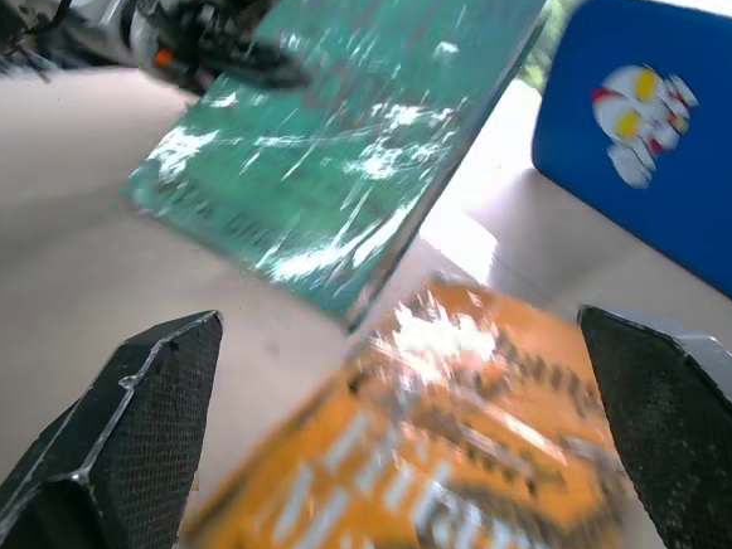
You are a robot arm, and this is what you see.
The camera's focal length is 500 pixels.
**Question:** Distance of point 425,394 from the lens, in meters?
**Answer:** 0.245 meters

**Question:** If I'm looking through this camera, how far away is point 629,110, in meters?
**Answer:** 0.401 meters

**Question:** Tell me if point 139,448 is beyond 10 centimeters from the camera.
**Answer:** no

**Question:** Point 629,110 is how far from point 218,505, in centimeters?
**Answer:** 40.7 centimeters

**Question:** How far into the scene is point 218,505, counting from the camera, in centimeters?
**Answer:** 19.9 centimeters

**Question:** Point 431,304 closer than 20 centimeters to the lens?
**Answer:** no

